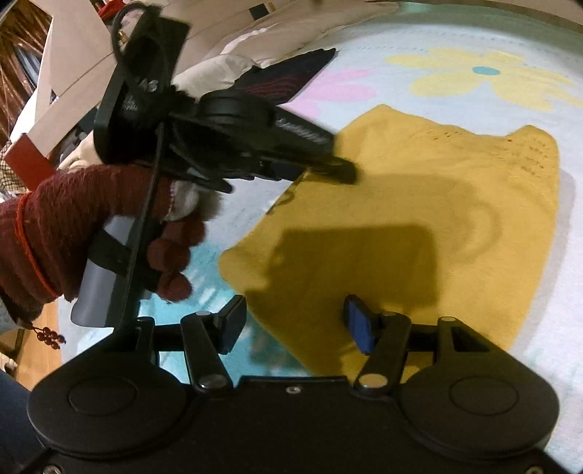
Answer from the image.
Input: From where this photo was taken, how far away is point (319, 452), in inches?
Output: 1.5 in
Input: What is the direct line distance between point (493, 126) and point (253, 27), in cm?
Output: 90.2 cm
